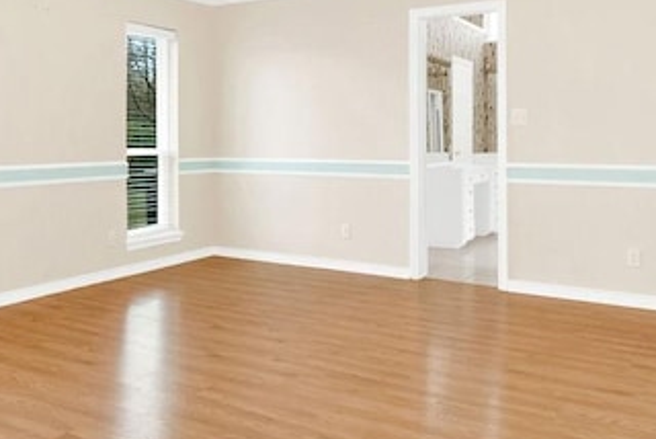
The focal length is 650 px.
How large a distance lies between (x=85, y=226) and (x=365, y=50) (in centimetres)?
274

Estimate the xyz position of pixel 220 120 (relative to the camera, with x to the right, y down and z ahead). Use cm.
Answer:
(-108, -101, 640)

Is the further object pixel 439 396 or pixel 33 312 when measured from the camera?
pixel 33 312

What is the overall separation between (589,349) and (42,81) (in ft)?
13.4

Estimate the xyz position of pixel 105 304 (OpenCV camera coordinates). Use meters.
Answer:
(-1.57, 0.59, 4.63)

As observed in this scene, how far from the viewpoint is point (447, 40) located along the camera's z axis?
738cm

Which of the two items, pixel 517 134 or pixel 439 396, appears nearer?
pixel 439 396

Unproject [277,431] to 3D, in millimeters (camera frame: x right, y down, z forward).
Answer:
(-203, 835, 2690)

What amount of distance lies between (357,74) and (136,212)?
2.32 metres

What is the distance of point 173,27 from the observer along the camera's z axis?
581 centimetres

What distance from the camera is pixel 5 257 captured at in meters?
4.60

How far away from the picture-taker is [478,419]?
111 inches

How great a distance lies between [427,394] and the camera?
121 inches

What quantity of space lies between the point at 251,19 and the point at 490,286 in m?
3.28

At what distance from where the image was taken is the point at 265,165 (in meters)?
6.17

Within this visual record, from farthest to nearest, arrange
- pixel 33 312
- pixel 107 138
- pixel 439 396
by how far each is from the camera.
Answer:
pixel 107 138 → pixel 33 312 → pixel 439 396

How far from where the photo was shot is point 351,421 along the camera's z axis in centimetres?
279

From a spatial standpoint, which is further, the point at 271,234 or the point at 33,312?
the point at 271,234

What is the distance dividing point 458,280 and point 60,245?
3.17 meters

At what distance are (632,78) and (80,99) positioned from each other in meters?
4.08

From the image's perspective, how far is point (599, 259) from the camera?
15.4ft

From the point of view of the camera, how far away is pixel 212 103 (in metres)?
6.35

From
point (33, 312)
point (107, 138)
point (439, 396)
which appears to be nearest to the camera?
point (439, 396)
